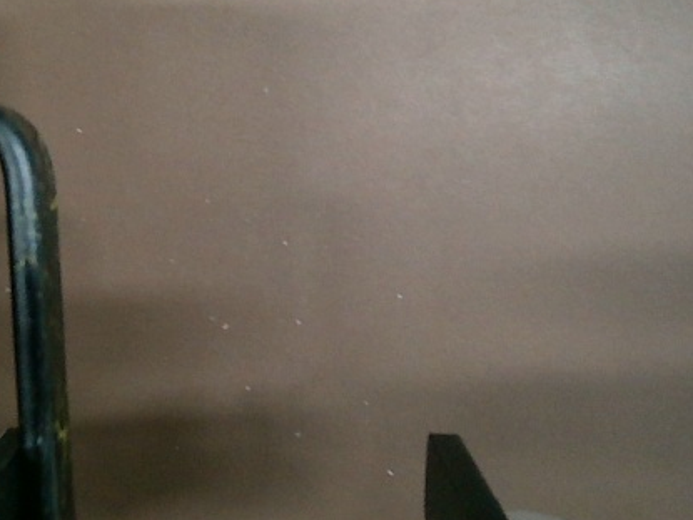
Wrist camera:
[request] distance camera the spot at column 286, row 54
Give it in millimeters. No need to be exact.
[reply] 275
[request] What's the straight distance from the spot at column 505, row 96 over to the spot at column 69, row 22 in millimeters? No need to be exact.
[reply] 192
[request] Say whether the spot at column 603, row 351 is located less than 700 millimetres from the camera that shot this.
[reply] yep
